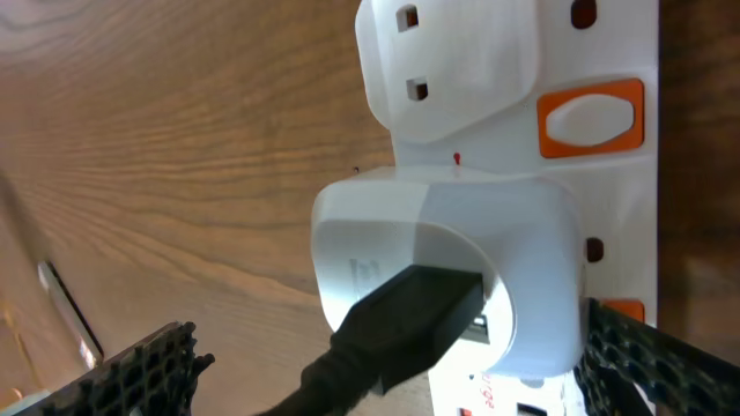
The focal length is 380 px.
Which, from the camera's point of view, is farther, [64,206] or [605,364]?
[64,206]

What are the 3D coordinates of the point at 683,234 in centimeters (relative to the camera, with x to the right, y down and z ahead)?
(8.5, 0.8, 10.0)

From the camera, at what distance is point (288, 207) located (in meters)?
0.190

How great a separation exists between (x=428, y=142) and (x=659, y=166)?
62 millimetres

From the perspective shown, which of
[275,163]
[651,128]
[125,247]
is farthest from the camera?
[125,247]

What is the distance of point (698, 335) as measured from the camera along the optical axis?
0.345 feet

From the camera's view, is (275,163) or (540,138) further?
(275,163)

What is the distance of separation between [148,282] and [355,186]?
0.310 meters

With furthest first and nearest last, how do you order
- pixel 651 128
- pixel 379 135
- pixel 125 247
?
pixel 125 247, pixel 379 135, pixel 651 128

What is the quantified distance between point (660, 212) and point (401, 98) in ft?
0.254

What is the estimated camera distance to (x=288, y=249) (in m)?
0.200

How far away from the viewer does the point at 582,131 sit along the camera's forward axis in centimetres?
8.6

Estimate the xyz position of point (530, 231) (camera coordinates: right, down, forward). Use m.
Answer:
(0.031, 0.005, 0.072)

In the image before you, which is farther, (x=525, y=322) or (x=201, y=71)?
(x=201, y=71)

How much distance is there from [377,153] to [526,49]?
7.4 cm

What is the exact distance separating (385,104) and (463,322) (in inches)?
2.57

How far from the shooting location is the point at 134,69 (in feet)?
0.779

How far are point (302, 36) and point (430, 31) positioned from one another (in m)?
0.077

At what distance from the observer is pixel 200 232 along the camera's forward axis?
248mm

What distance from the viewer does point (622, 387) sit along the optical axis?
8.1 centimetres

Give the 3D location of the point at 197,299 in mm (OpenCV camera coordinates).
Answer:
(-128, 71, 282)

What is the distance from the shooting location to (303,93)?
0.531 ft

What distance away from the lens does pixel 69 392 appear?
6.3 cm
